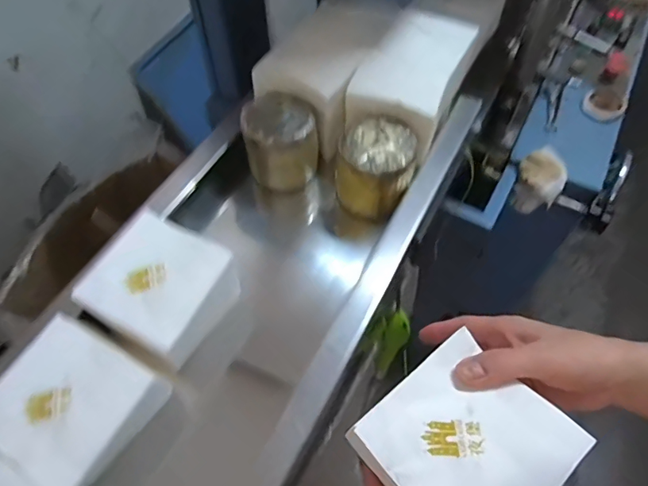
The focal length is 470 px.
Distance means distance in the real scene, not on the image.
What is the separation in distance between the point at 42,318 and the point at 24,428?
415 millimetres

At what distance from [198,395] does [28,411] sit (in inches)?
7.49

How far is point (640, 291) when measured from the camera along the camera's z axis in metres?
1.58

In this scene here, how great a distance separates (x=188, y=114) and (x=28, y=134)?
17.20 inches

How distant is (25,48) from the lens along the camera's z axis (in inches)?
44.34

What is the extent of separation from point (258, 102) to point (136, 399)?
14.31 inches

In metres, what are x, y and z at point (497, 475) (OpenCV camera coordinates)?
(0.114, 0.152, 0.308)

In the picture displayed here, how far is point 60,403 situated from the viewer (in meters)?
0.41

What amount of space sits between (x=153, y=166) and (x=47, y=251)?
0.25 m

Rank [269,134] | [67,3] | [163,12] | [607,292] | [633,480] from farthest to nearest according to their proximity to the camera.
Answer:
[607,292] → [163,12] → [67,3] → [633,480] → [269,134]

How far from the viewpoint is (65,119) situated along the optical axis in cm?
126.5

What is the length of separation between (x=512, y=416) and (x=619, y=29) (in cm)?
112.2

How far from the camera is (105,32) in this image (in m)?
1.22

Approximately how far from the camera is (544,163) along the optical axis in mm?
823

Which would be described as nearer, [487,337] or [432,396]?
[432,396]

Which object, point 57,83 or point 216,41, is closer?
point 216,41

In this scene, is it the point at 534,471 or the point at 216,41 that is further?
the point at 216,41

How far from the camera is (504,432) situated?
1.070ft

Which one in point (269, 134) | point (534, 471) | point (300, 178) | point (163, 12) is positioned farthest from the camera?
point (163, 12)

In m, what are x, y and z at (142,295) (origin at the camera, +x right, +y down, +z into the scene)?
(-0.181, 0.052, 0.461)

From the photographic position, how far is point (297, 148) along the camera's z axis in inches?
22.47

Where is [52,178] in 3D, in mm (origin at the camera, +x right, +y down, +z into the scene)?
(-763, -182, 1294)

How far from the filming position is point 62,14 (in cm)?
114.3
